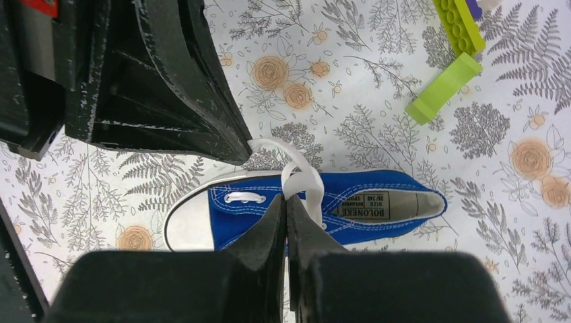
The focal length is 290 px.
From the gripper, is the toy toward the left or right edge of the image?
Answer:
right
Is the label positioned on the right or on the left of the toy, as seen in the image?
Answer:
left
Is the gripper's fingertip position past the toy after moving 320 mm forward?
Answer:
Yes.
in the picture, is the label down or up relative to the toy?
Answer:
down
